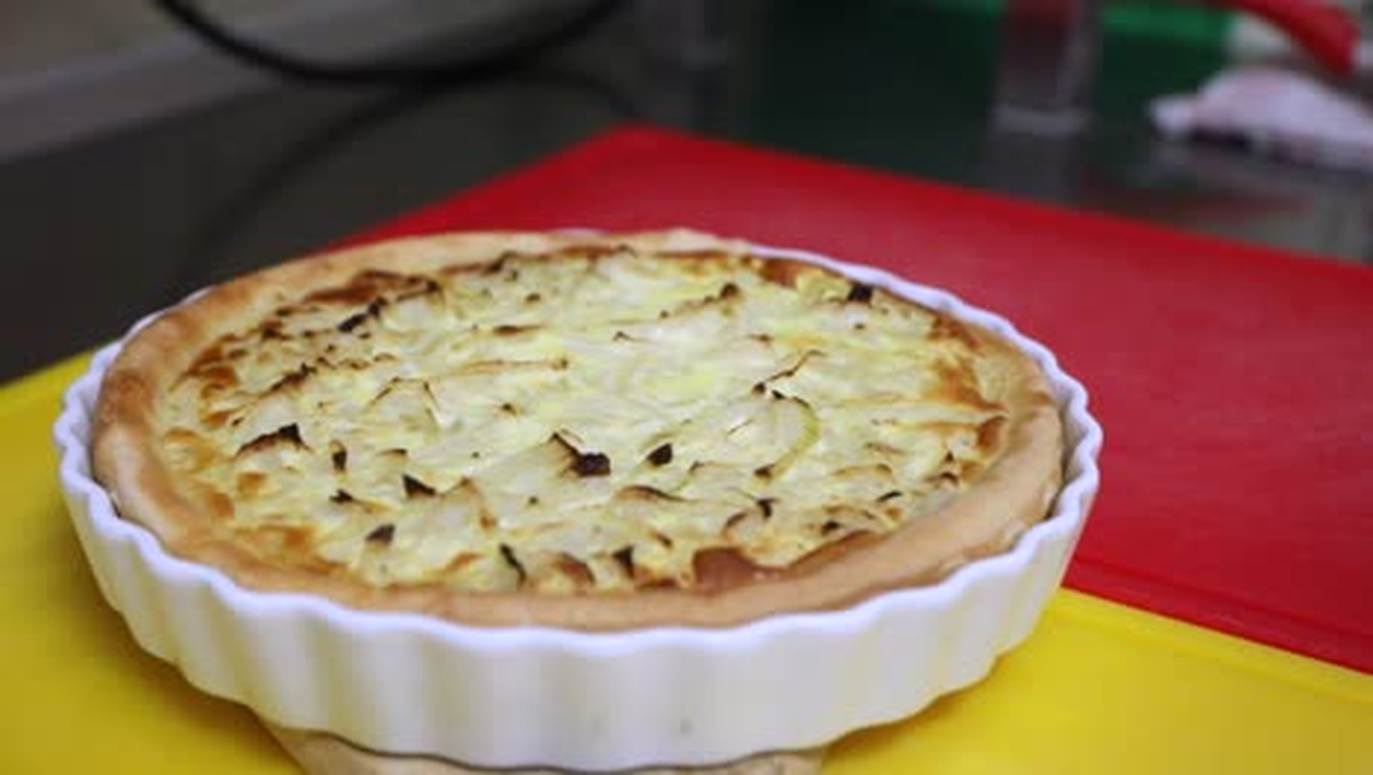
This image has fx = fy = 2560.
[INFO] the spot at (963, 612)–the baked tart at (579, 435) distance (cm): 11.8
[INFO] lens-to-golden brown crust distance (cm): 59.1
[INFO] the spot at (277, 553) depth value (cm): 61.9
